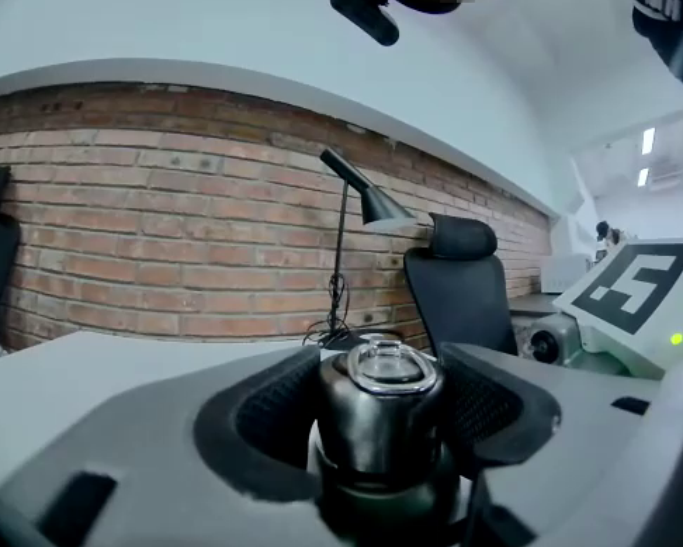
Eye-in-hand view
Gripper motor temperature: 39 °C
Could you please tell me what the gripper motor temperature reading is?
It is 39 °C.
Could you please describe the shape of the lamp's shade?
The lamp's shade is shaped like a cone.
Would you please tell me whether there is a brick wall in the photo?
Yes, there is.
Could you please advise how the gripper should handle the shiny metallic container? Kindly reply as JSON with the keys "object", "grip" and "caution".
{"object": "shiny metallic container", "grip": "hold it firmly around its sides with both jaws", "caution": "keep it upright and move slowly, as the smooth surface may slip and it may hold liquid"}
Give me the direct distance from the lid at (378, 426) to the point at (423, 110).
~35.2 inches.
